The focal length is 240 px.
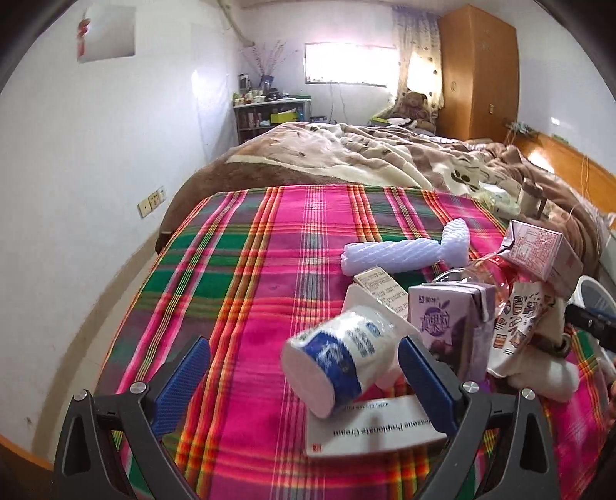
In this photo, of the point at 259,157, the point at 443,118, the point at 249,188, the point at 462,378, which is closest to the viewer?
the point at 462,378

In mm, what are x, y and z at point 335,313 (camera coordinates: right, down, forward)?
(26, 38, 206)

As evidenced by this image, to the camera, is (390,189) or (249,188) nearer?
(390,189)

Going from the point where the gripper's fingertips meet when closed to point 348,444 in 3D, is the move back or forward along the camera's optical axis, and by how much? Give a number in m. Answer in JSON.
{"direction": "back", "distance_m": 0.024}

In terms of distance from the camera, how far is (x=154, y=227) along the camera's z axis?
1165mm

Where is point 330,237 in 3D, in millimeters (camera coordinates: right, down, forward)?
(31, -40, 292)

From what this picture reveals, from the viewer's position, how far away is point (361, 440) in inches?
4.26

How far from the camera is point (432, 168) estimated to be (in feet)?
2.258

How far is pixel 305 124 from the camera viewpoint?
1.325m

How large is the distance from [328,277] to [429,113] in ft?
8.815

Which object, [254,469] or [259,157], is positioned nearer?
[254,469]

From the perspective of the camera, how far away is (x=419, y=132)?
1.803 metres

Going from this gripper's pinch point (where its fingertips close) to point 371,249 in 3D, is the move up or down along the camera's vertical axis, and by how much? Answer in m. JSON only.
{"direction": "up", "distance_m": 0.055}

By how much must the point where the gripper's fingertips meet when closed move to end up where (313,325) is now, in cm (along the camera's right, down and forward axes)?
(0.6, 1.2, 6.6)

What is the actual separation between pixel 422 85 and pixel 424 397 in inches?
111.93

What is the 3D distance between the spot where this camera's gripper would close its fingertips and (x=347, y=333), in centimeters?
2.4

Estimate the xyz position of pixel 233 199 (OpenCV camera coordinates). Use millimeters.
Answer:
(-125, -122, 385)

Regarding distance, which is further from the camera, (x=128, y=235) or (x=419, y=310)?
(x=128, y=235)

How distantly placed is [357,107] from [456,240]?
8.487 feet

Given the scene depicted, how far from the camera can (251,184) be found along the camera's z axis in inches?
20.97

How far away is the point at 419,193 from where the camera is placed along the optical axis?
38.3 centimetres

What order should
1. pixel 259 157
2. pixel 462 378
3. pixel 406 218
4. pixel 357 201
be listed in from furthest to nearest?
pixel 259 157 > pixel 357 201 > pixel 406 218 > pixel 462 378

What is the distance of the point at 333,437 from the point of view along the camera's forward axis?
0.111 m

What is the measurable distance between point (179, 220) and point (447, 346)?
61.8 centimetres

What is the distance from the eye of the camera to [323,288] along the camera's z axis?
0.228 metres

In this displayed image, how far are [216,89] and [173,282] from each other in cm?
209.5

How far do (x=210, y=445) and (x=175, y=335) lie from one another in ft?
0.345
